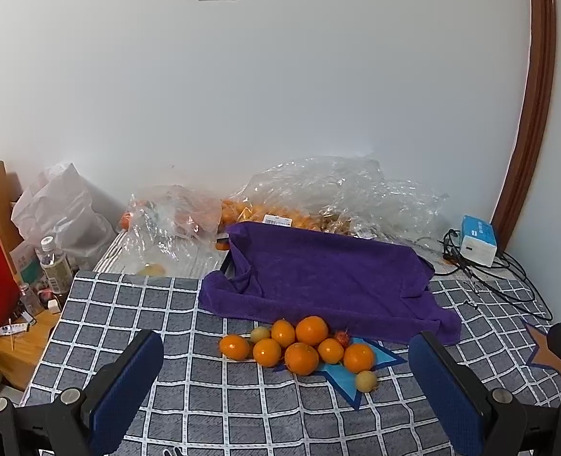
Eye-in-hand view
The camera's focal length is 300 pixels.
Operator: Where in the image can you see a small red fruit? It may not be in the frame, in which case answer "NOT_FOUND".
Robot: x=342, y=337
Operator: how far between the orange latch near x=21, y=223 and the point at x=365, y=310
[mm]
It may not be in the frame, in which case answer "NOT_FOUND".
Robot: NOT_FOUND
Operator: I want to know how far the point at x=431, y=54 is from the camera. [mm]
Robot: About 513 millimeters
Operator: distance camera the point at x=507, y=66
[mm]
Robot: About 499 millimeters
